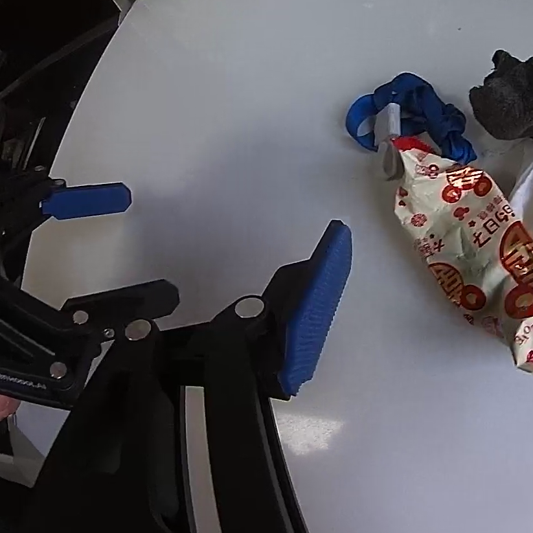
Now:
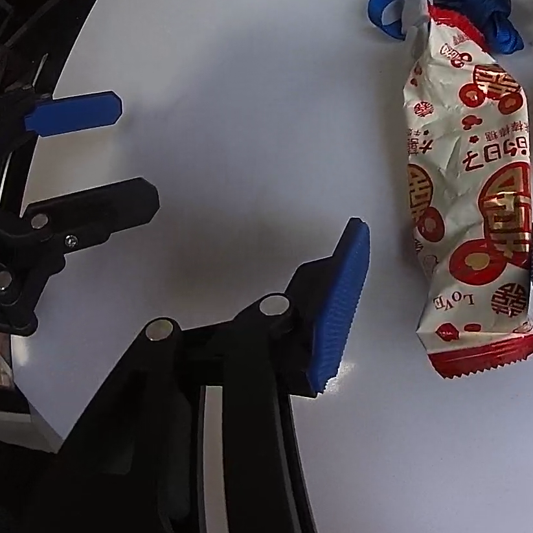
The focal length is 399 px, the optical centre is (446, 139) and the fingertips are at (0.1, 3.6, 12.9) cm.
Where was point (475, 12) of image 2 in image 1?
[434, 131]
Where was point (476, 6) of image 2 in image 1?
[435, 126]
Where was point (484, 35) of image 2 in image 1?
[442, 150]
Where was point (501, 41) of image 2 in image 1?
[456, 157]
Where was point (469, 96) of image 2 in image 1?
[450, 194]
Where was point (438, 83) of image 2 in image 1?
[424, 196]
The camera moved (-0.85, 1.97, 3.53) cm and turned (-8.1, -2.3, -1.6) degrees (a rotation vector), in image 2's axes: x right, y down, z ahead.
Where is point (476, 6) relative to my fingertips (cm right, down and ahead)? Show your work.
Match in image 1: (435, 126)
Lens distortion: small
With the camera's turn undone = (435, 126) rotated by (8.1, 2.3, 1.6) degrees = (452, 69)
Disparity in y = 69 - 6 = 63 px
Pixels from centre = 69 - 139 = -70 px
Depth = (focal length * move down - pixels from centre * move ahead) / disparity = (399 * 1.97 - (-70) * 3.53) / 63 = (786.03 - (-247.1)) / 63 = 1033.13 / 63 = 16.4 cm
Right of the camera ≈ 1.3 cm
Down from the camera ≈ -5.6 cm
From the fingertips = (right, down, depth) - fingertips = (1.3, -5.6, 16.4) - (0.1, 3.6, 12.9) = (1.2, -9.2, 3.5) cm
Between the fingers? no
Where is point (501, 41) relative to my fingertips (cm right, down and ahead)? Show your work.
Match in image 1: (456, 157)
Lens distortion: small
With the camera's turn undone = (456, 157) rotated by (8.1, 2.3, 1.6) degrees = (472, 101)
Disparity in y = 101 - 41 = 60 px
Pixels from centre = 101 - 139 = -38 px
Depth = (focal length * move down - pixels from centre * move ahead) / disparity = (399 * 1.97 - (-38) * 3.53) / 60 = (786.03 - (-134.14)) / 60 = 920.17 / 60 = 15.3 cm
Right of the camera ≈ 2.2 cm
Down from the camera ≈ -3.9 cm
From the fingertips = (right, down, depth) - fingertips = (2.2, -3.9, 15.3) - (0.1, 3.6, 12.9) = (2.1, -7.5, 2.4) cm
Between the fingers? no
